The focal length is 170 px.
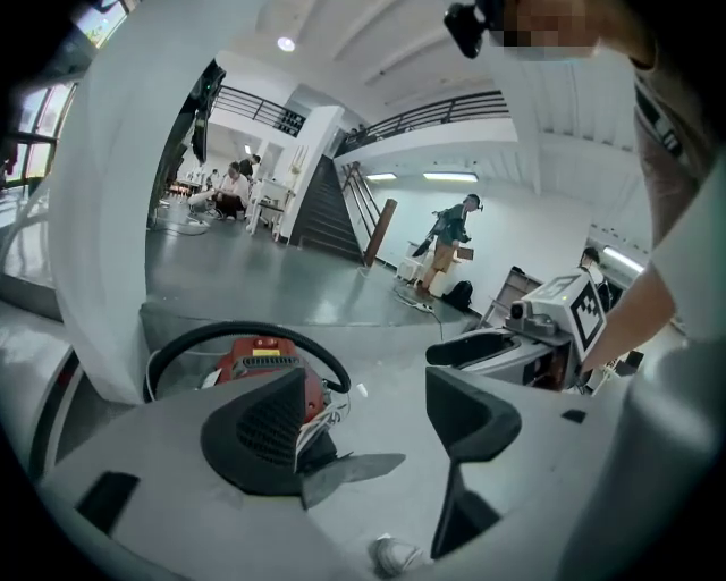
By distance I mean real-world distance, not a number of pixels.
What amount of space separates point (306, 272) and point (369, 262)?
1.741 meters

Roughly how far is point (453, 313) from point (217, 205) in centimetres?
393.8

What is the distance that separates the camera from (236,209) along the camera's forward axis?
2.331 metres

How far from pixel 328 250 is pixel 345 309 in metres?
1.905

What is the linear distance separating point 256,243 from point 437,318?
2.038 metres

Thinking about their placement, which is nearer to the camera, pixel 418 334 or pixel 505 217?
pixel 418 334

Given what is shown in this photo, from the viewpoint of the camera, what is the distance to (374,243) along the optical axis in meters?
2.889

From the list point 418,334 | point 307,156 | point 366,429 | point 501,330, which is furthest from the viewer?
point 307,156

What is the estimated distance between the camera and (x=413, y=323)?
1244 millimetres

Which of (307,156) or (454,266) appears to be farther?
(454,266)

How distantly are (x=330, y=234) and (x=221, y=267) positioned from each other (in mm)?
2252

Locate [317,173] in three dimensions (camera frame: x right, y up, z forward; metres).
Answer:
(-0.641, 1.481, 1.903)

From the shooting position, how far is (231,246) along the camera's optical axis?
3.972ft

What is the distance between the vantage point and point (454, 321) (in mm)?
1756

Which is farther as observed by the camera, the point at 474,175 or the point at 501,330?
the point at 474,175

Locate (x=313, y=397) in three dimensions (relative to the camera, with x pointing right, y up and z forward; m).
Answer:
(-0.100, -0.206, 0.282)

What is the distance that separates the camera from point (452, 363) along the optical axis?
0.181 metres

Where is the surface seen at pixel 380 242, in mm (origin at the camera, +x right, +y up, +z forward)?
(235, 810, 2926)

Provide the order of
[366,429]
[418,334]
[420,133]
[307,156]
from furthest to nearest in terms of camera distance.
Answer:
[420,133] → [307,156] → [418,334] → [366,429]

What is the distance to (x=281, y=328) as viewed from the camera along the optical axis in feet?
1.401

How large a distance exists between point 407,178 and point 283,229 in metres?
3.798

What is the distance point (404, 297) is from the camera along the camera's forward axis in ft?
6.104

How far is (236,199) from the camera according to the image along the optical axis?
2158 millimetres
